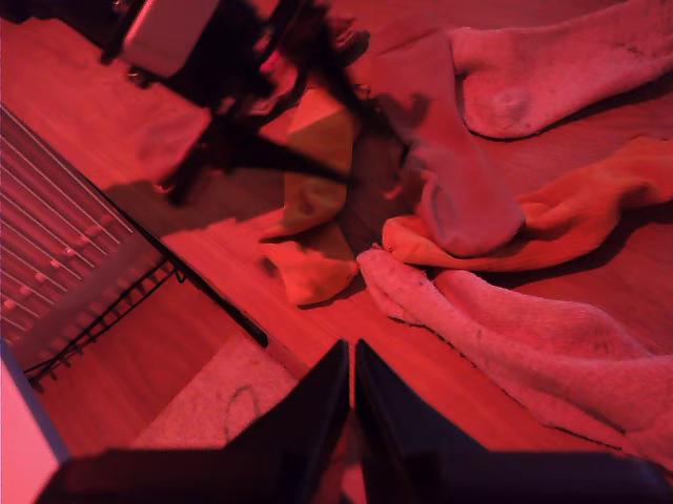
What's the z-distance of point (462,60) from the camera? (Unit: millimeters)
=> 385 millimeters
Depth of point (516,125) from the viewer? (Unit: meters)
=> 0.353 meters
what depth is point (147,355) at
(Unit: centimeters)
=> 129.0 centimeters
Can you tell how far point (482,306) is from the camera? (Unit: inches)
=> 9.2 inches
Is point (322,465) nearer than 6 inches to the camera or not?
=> yes
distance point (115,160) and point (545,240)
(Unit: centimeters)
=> 40.4 centimeters
